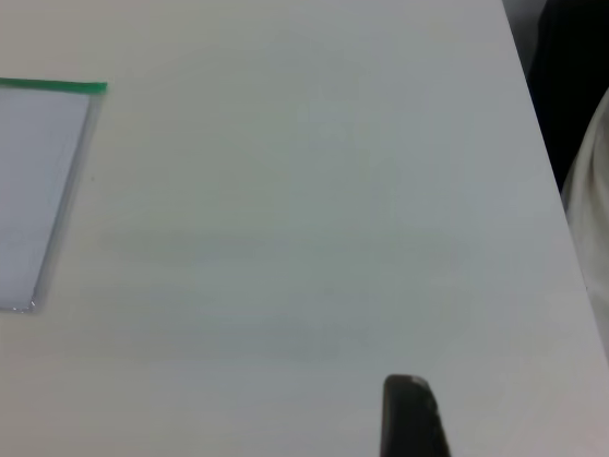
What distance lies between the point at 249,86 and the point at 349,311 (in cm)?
24.3

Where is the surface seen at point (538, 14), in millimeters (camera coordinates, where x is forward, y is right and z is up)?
(847, 290, 266)

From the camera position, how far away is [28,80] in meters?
0.60

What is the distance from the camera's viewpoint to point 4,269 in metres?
0.50

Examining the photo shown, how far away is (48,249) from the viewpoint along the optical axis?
0.52m

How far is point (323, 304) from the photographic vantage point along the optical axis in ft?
1.68

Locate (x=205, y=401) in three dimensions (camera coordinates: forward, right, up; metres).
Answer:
(0.464, -0.069, -0.122)

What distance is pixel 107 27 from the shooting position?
648 mm

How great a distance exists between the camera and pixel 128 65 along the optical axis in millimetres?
624

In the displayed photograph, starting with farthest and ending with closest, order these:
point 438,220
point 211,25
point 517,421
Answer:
point 211,25 > point 438,220 > point 517,421

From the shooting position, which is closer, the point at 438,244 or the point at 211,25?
the point at 438,244

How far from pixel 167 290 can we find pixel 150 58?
9.75 inches

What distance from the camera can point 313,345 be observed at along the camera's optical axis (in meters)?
0.49

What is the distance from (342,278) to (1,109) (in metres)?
0.34

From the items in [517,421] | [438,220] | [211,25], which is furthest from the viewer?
[211,25]

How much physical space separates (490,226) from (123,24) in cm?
39.7

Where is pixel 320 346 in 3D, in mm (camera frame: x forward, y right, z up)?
(493, 12, -88)

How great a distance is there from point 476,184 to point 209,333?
265 mm

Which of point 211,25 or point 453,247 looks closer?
point 453,247

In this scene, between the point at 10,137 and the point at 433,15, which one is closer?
the point at 10,137

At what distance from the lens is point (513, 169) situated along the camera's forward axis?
1.955ft

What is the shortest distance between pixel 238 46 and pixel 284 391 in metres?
0.35

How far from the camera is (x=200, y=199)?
0.55 meters
